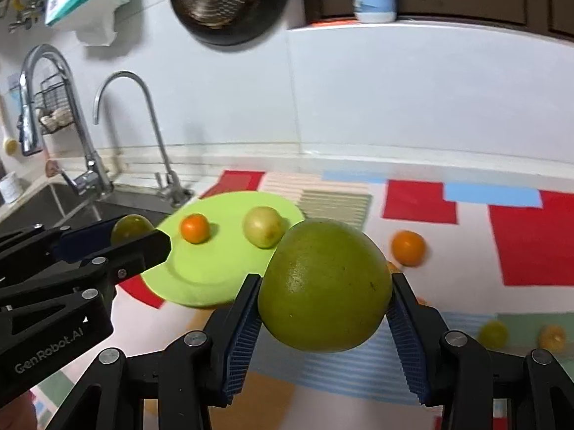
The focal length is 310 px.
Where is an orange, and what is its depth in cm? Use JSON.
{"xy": [409, 247], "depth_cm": 30.3}
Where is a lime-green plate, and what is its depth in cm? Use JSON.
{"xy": [206, 273], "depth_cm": 32.4}
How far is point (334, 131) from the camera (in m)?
0.47
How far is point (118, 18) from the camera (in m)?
0.44
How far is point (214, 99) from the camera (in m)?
0.49
